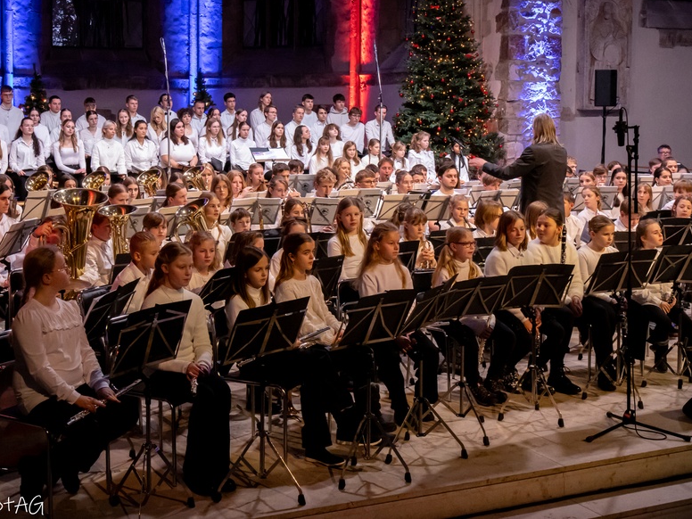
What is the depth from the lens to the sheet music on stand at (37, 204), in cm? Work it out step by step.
Edge pixels: (22, 219), (52, 191)
Actual size parallel to the image plane ≈ 38.5 cm
Size in pixels = √((52 − 22)² + (219 − 191)²) = 41 px
Focal length ≈ 950 px
Depth = focal length × actual size ÷ size in pixels = 950 × 38.5 ÷ 41 = 892.1 cm
